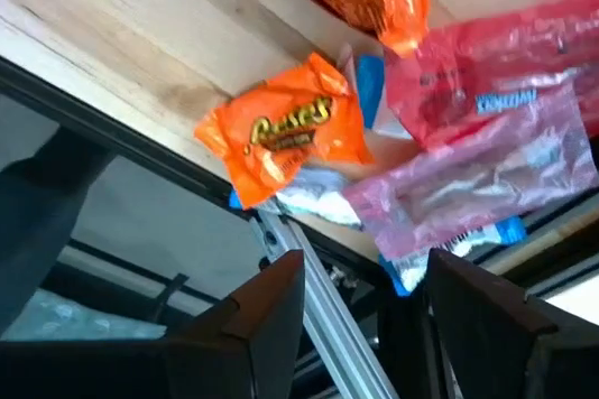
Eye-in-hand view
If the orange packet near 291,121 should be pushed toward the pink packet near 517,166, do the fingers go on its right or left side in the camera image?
left
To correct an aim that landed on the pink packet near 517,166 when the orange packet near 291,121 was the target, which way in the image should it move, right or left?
left
